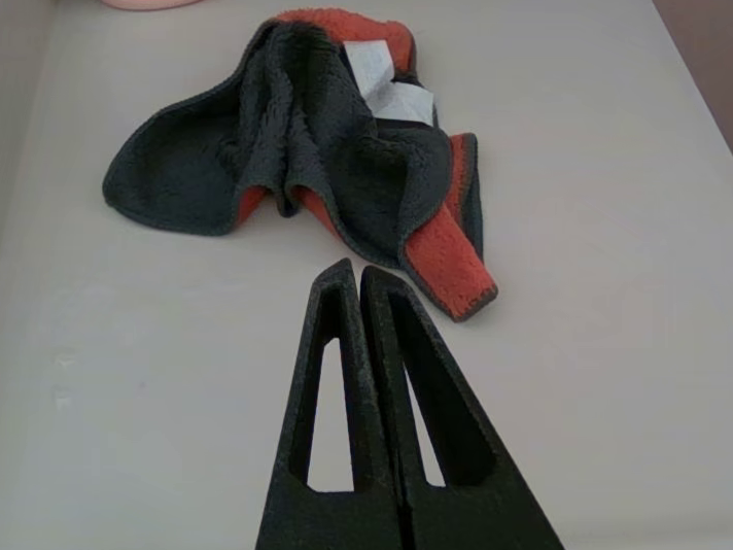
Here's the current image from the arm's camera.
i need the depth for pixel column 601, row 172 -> Pixel column 601, row 172 has a depth from the camera of 344 millimetres.
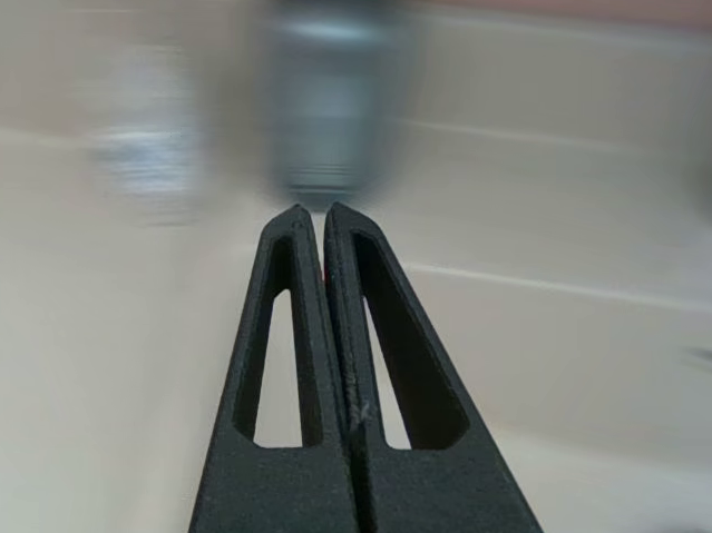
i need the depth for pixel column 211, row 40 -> Pixel column 211, row 40 has a depth from the camera of 463 millimetres.
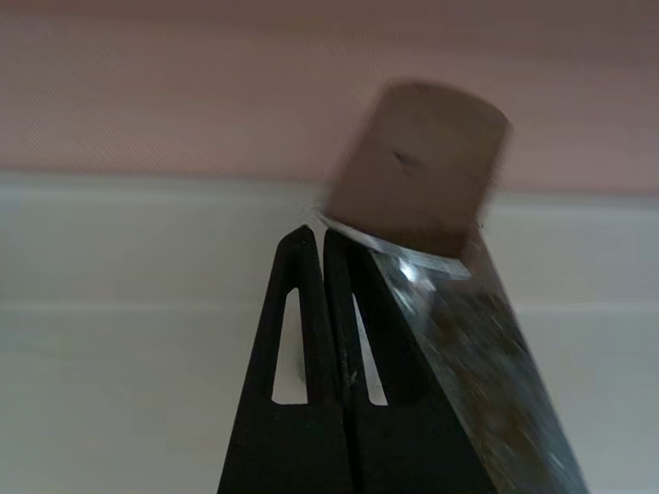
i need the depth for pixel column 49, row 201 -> Pixel column 49, row 201 has a depth from the camera of 257 millimetres.
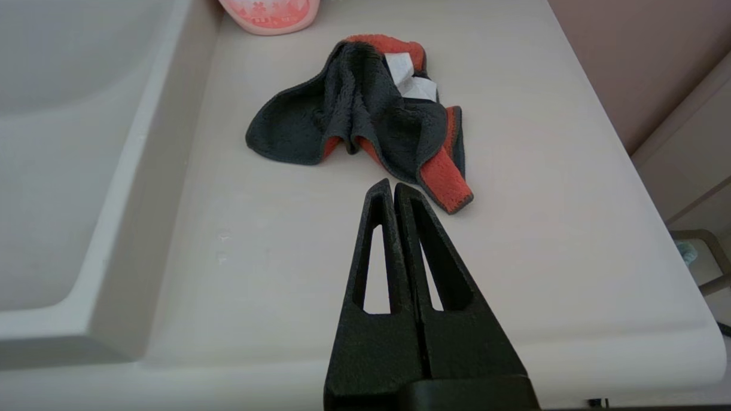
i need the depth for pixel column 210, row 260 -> Pixel column 210, row 260 has a depth from the camera of 281 millimetres.
